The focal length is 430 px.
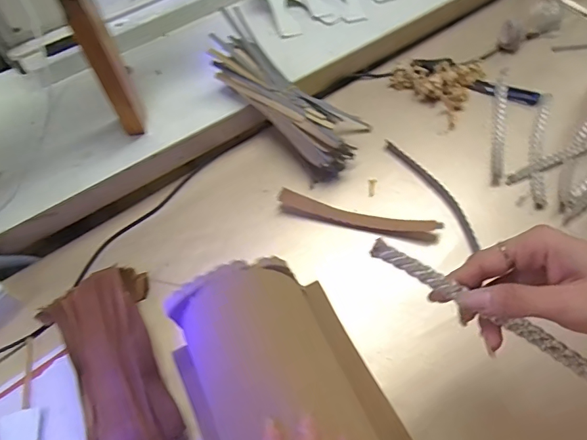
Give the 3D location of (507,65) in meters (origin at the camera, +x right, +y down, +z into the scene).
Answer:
(0.306, -0.221, 0.616)

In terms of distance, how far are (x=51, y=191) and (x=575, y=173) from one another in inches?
24.39

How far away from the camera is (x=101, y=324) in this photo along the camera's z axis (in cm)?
40.4

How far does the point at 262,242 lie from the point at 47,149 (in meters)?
0.30

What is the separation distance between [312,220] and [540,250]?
0.887 ft

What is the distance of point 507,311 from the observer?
0.27 meters

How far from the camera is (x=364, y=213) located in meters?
0.51

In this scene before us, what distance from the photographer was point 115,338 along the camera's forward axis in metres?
0.40

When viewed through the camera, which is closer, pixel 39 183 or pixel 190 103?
pixel 39 183

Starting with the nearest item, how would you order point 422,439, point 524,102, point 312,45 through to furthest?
point 422,439 < point 524,102 < point 312,45

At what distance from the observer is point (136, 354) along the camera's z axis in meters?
0.40

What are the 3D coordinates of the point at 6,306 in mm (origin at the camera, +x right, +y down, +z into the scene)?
(-303, 92, 460)

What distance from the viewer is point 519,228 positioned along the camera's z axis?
0.48 m

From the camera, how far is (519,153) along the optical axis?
0.53 meters

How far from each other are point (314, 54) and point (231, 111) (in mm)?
162

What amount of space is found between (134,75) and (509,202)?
520 millimetres

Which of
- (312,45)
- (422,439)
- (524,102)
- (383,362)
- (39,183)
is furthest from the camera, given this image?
(312,45)

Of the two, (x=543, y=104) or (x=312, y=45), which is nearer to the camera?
(x=543, y=104)

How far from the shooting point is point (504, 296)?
0.890 feet

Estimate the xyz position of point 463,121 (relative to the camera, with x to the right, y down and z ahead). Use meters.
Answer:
(0.223, -0.130, 0.568)

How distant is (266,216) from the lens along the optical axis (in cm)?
51.9

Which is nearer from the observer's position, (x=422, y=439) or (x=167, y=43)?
(x=422, y=439)

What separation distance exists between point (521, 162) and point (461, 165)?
2.73 inches
